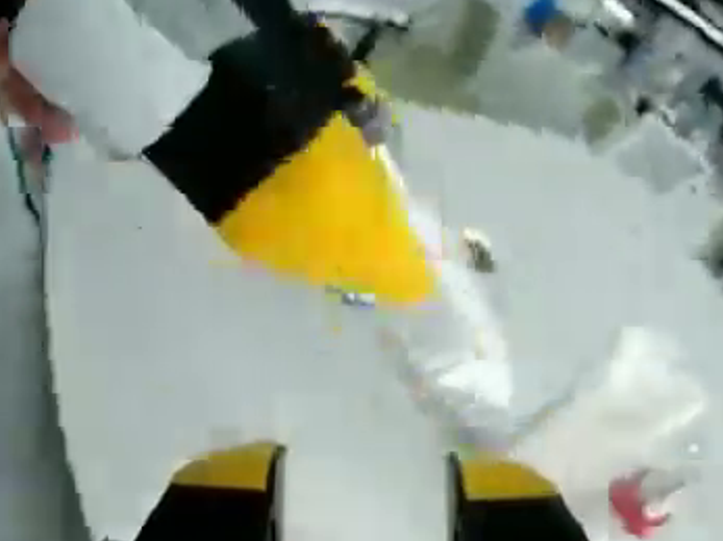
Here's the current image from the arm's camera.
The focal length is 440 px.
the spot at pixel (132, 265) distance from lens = 13 in
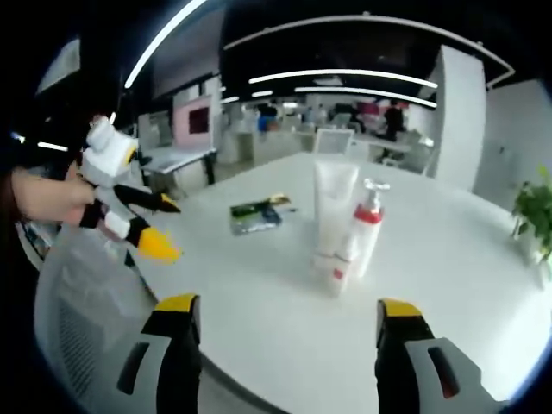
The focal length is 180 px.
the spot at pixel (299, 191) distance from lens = 24 in
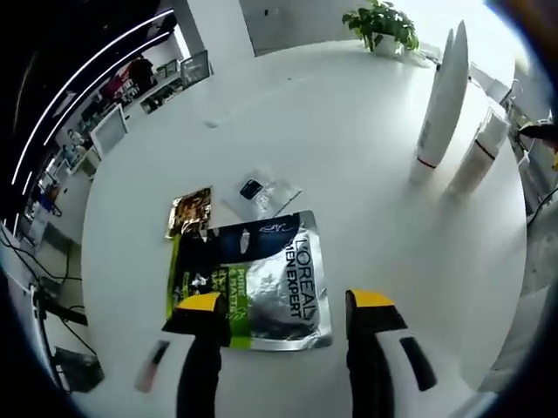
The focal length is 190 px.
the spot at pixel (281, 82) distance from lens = 15 in
